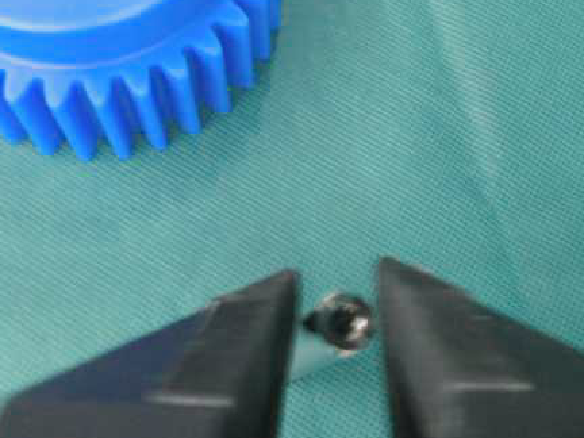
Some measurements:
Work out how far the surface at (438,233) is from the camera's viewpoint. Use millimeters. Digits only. 202
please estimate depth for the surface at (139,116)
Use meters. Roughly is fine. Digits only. 0.20
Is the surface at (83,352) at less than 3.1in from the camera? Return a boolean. False
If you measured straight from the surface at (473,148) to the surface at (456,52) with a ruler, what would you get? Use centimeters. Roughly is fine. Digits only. 3
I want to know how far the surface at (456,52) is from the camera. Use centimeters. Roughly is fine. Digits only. 22
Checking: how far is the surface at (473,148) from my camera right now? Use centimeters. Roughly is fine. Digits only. 21
